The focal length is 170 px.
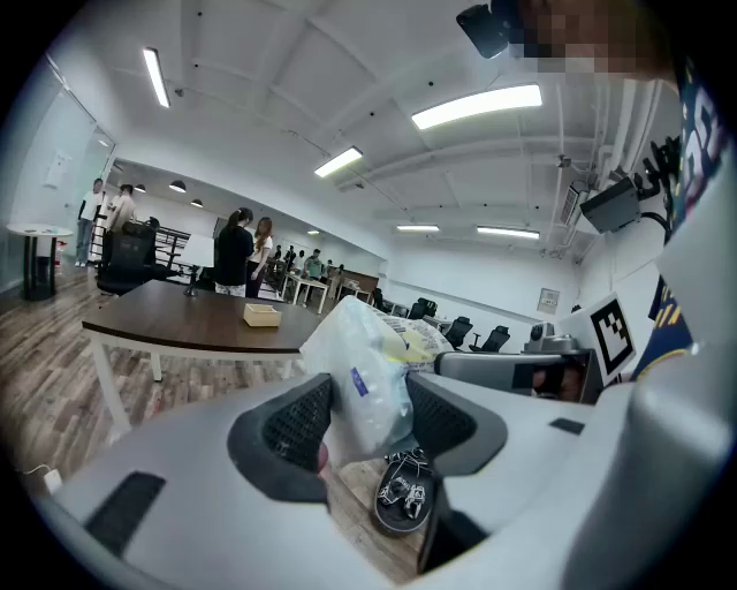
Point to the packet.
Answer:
(366, 375)

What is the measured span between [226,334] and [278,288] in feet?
12.234

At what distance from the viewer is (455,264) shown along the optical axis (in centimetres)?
445.1

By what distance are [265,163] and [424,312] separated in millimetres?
4808

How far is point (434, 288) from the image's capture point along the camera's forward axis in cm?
476.1

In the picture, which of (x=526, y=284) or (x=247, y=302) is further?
(x=526, y=284)

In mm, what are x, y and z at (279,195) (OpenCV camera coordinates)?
(-1949, -2140, 3274)

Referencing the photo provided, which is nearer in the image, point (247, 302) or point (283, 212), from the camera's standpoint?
point (247, 302)

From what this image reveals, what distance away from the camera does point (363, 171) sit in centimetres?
334.7

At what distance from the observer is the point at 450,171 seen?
2497 mm

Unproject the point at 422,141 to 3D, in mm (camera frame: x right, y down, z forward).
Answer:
(835, -2371, 2140)

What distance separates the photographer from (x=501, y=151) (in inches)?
64.44

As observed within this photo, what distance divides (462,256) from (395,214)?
2.175 meters

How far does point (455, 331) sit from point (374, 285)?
3192 mm

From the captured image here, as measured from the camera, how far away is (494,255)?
3782 mm

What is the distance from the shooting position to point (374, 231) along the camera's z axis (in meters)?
5.334

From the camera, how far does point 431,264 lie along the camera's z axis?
4.924 m
